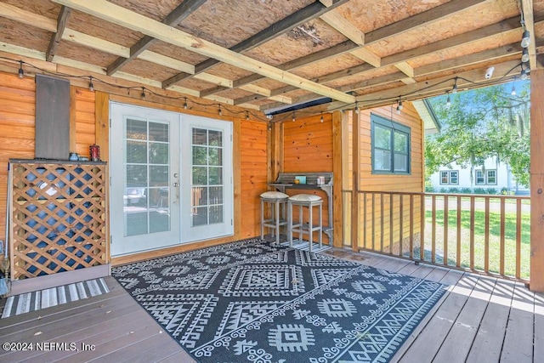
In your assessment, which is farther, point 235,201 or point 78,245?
point 235,201

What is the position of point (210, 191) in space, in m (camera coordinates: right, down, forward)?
(-1.01, 0.17, 4.44)

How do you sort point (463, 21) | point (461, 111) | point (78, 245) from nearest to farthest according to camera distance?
point (463, 21)
point (78, 245)
point (461, 111)

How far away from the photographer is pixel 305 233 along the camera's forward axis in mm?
4492

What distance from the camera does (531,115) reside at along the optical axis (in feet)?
8.89

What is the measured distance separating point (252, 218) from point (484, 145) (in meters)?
8.90

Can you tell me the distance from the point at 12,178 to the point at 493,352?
4230mm

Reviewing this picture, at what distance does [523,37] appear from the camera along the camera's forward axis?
6.81 feet

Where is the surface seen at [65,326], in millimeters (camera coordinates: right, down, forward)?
(-1579, 1109, 2066)

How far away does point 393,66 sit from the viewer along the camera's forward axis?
10.1ft

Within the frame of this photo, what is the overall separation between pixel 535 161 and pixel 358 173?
1957mm

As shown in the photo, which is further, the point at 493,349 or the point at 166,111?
the point at 166,111

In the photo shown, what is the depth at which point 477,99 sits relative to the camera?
9.51 metres

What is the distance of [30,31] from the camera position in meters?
2.38

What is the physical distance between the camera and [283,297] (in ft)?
8.32

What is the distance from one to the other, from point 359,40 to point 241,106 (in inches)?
109

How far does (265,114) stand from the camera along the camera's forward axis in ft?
17.0

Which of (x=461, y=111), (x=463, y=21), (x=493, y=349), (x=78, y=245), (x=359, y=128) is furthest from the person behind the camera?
(x=461, y=111)

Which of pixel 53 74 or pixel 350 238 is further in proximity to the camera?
pixel 350 238

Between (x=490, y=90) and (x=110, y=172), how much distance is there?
11.3 meters

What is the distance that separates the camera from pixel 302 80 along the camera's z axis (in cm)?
340

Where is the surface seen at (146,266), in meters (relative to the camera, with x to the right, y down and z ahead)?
(-1.59, 1.08, 3.43)

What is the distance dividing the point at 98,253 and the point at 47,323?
1.07 metres
